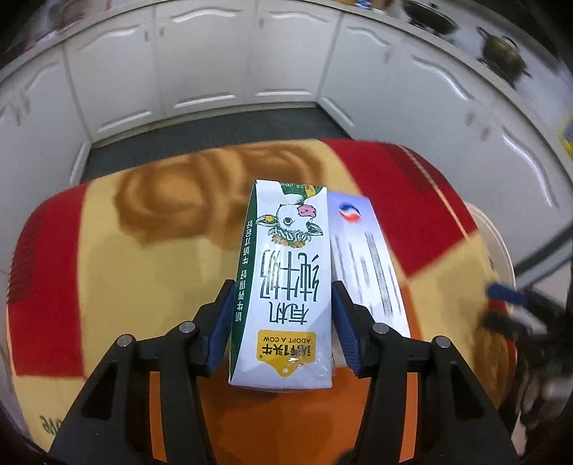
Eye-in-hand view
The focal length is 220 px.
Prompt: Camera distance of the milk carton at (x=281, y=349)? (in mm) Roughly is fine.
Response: ~87 millimetres

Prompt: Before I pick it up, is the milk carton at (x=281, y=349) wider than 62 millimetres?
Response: no

